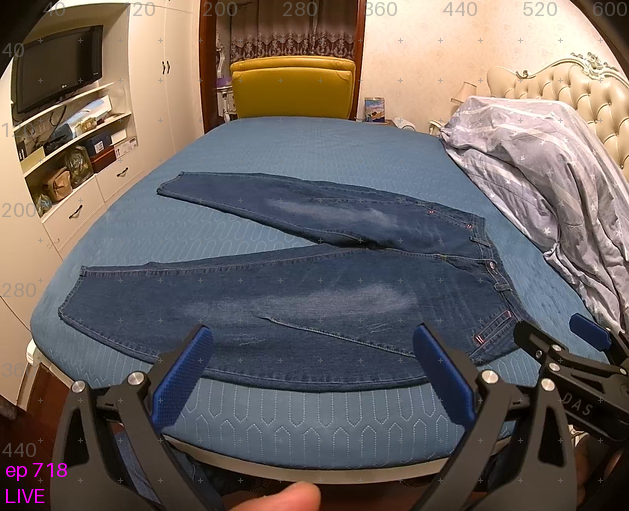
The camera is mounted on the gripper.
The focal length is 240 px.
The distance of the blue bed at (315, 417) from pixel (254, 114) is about 1.8 m.
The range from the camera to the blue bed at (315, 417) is 0.3 m.
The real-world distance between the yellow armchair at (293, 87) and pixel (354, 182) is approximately 1.1 m.
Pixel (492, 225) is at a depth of 0.6 m.
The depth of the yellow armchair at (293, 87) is 1.3 m.
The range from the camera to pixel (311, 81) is 1.3 m.
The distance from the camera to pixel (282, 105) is 1.4 m.
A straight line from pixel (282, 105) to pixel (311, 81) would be 0.3 m long.
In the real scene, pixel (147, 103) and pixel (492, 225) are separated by 2.4 m, point to point.
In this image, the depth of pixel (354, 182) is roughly 0.7 m.
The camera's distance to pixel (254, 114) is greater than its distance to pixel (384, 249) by 1.0 m.
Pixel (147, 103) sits 1.4 m from the camera.
